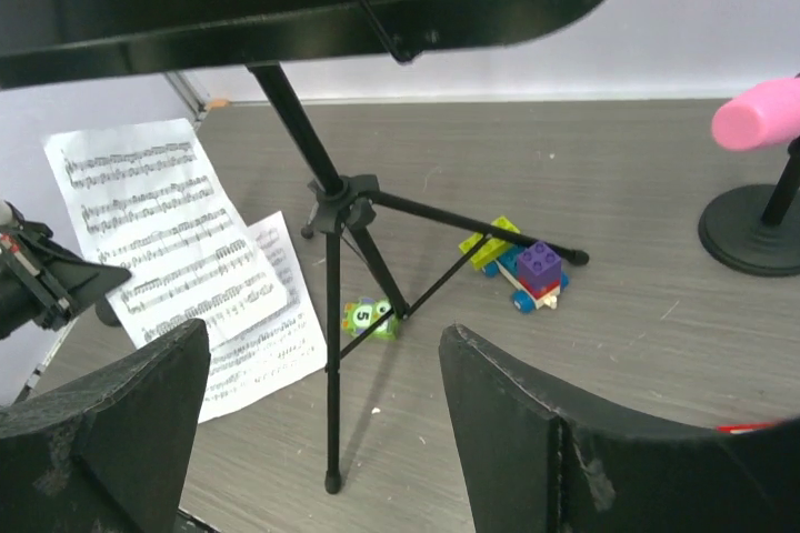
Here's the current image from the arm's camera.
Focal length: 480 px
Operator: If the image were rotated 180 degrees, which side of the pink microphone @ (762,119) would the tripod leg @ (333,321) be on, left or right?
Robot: Right
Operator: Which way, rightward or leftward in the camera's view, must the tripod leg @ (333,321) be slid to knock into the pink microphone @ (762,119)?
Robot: Rightward
